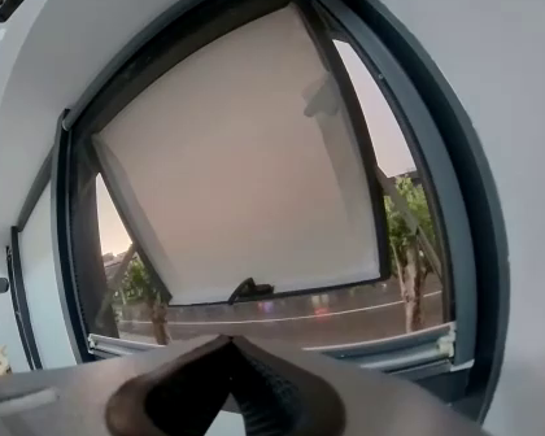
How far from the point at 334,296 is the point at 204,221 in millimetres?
472

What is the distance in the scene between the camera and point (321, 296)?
1.938 feet

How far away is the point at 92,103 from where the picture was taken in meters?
0.428

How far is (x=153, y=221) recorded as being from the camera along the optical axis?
62.4 cm

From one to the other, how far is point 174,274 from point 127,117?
0.610m

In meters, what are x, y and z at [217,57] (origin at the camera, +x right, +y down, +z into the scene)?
(-0.130, -0.448, 0.455)

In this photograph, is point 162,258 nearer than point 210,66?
No

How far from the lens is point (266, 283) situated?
623mm

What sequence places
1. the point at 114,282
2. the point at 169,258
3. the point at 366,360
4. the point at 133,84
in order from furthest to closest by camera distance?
the point at 169,258 > the point at 114,282 > the point at 133,84 > the point at 366,360

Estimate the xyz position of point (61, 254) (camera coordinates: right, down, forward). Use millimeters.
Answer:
(-623, 97, 374)

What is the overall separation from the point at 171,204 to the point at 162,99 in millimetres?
341

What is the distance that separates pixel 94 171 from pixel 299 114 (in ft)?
2.354

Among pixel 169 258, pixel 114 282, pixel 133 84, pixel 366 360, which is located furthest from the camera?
pixel 169 258

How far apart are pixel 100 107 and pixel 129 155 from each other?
19.2cm

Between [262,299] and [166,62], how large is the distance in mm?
782

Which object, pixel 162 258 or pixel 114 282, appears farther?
pixel 162 258

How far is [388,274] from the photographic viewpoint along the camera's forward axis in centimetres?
53.7

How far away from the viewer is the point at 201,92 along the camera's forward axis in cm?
48.8

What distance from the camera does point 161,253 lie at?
0.660 metres

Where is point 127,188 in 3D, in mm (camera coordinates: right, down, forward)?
(-527, -122, 604)

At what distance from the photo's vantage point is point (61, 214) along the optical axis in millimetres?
400

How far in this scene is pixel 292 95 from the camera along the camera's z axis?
0.464m

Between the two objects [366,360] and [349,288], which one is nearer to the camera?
[366,360]
